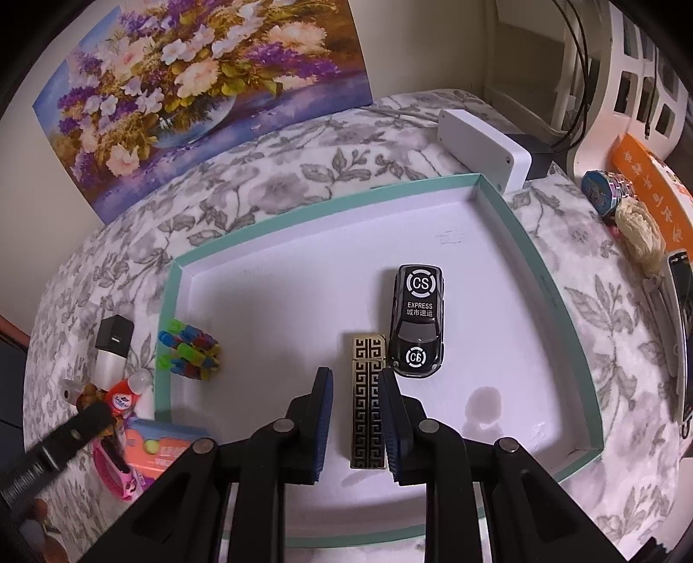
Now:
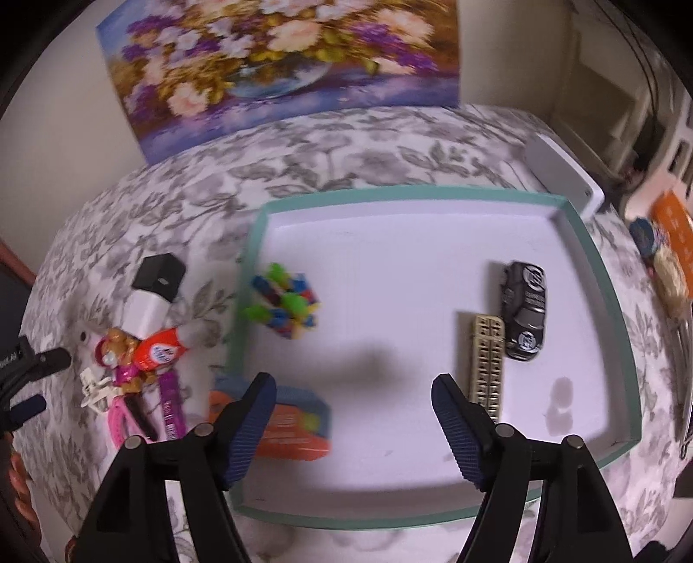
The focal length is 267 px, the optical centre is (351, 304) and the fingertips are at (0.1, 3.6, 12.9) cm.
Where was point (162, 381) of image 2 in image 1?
[126, 424]
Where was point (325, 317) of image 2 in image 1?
[228, 357]
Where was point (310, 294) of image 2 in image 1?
[203, 340]
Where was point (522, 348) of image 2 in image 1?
[411, 366]
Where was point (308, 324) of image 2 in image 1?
[210, 366]
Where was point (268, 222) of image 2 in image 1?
[182, 274]
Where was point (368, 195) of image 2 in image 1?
[264, 227]
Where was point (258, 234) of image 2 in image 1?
[172, 289]
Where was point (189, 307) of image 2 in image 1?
[138, 358]
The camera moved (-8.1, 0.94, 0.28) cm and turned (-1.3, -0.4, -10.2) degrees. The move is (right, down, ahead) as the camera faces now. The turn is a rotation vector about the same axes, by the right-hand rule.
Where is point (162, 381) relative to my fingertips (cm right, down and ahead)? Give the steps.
Same point in image 1: (126, 424)
Lens distortion: too large to triangulate
Estimated depth: about 16.9 cm
Right of the camera: about -15.2 cm
Down from the camera: about 6.2 cm
Offset = (right, down, depth) - fingertips = (-15.2, 6.2, 16.9) - (0.1, 3.6, 12.9) = (-15.3, 2.6, 4.0) cm
Between the fingers? no
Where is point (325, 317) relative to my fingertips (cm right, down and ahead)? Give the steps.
Same point in image 1: (228, 357)
Lens distortion: too large to triangulate
Estimated depth: about 18.6 cm
Right of the camera = (x - centre x) * depth / focal length = (325 - 351) * 18.6 / 267 = -1.8 cm
Down from the camera = (y - centre y) * depth / focal length = (317 - 304) * 18.6 / 267 = 0.9 cm
Offset = (right, down, depth) - fingertips = (-1.8, 0.9, 18.6) - (0.1, 3.6, 12.9) = (-1.9, -2.7, 5.7) cm
Between the fingers? no
